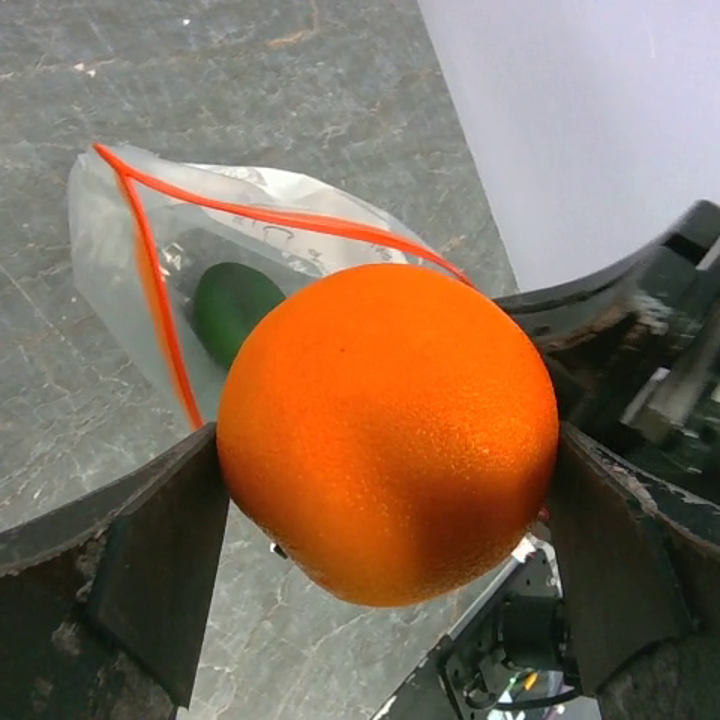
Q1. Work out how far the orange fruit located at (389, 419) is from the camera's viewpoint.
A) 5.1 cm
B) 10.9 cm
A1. B

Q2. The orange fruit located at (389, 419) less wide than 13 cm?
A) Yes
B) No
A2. A

